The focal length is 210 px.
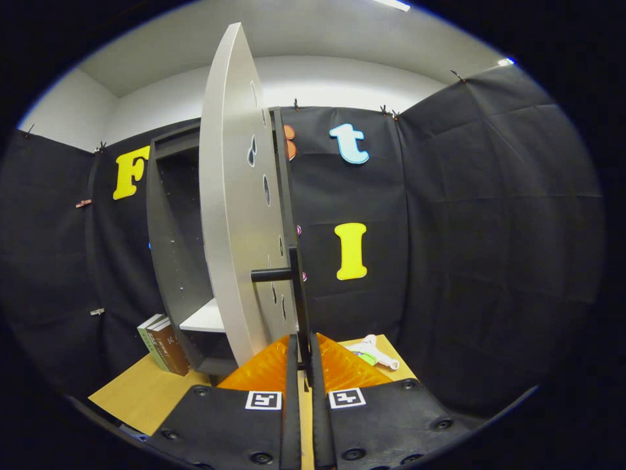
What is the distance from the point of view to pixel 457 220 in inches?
32.60

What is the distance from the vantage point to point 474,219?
0.720 metres

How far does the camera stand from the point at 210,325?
0.486m

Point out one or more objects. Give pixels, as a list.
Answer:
- cabinet door (233, 215)
- tabletop (145, 391)

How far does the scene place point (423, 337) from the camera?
1044 millimetres

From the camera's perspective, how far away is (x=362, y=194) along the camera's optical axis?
1.123 m

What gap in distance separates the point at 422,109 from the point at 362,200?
0.727 metres

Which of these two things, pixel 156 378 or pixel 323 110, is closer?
pixel 156 378

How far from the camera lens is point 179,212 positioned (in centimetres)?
59.2

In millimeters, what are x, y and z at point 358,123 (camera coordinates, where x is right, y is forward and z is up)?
(282, 1111, 776)

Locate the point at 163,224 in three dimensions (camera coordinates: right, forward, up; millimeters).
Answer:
(-420, 501, 40)

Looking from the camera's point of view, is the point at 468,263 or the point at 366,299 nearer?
the point at 468,263

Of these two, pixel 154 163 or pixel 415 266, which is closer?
pixel 154 163

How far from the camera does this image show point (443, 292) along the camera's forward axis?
36.49 inches

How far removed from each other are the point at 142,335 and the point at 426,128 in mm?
1688

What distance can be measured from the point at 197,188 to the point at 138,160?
0.587 m

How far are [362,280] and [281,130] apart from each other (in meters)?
0.967

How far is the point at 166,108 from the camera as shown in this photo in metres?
0.868
